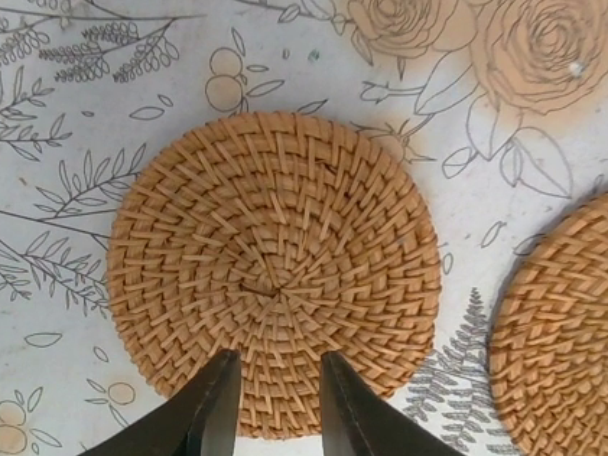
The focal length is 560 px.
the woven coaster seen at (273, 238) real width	0.09 m
